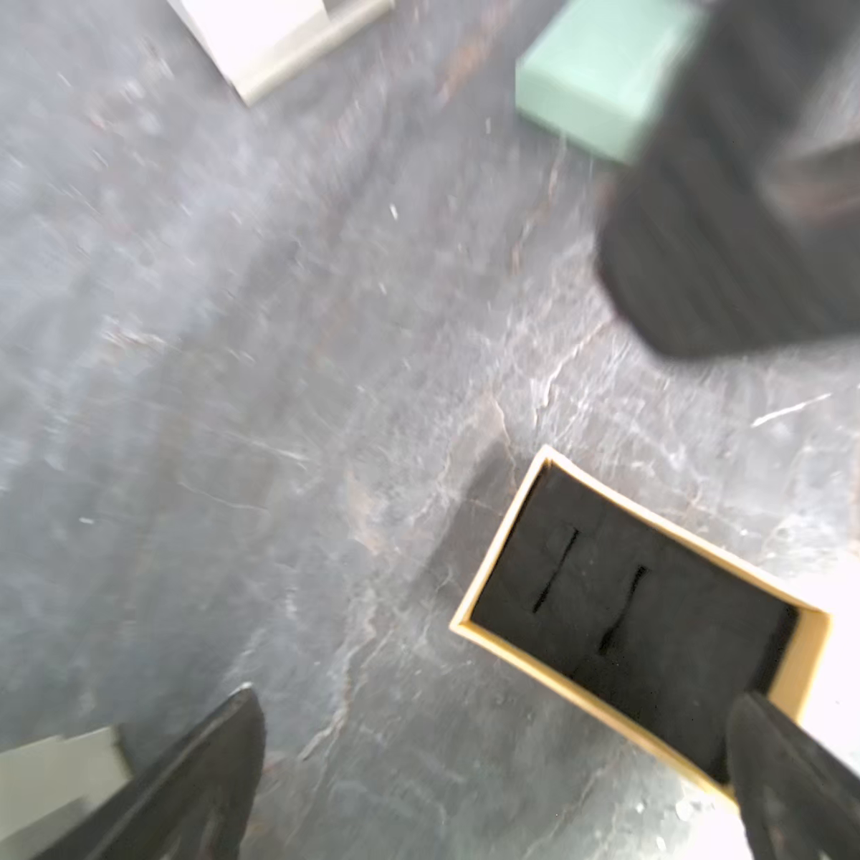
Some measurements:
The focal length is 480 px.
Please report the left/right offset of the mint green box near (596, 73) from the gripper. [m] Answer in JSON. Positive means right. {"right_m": 0.033}
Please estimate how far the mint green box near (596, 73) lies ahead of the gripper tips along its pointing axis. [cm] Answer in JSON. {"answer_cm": 13.2}
